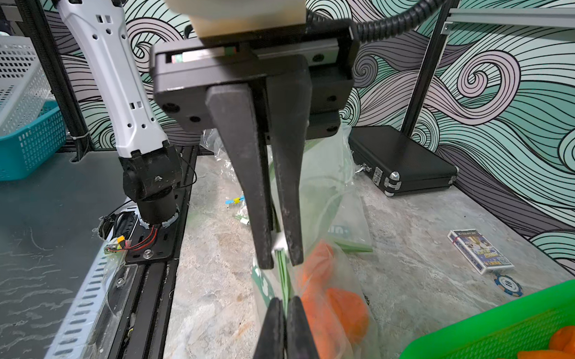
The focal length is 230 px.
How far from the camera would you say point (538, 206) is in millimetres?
536

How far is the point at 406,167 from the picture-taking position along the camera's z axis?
2.033ft

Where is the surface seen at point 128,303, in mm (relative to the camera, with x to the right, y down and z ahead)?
(-224, 163, 327)

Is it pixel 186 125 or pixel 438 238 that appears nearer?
pixel 186 125

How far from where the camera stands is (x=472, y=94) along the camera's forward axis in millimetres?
664

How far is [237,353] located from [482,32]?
0.878 meters

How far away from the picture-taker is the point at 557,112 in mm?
500

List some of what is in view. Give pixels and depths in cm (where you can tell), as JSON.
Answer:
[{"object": "card deck", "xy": [479, 251], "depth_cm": 47.4}, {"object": "white zip slider", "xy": [280, 246], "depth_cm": 11.8}, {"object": "chip", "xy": [508, 285], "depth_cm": 43.5}, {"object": "orange", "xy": [337, 312]}]

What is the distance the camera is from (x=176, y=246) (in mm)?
413

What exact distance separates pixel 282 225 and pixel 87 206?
0.539m

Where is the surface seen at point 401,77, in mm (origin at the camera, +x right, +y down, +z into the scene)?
(383, -322, 799)

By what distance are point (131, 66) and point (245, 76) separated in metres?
0.325

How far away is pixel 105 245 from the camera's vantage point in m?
0.401

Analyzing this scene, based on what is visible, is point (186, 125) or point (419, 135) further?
point (419, 135)

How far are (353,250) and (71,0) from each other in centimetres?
53.8

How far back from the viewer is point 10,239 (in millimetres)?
391

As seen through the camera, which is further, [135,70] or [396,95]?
[396,95]

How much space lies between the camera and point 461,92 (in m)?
0.696
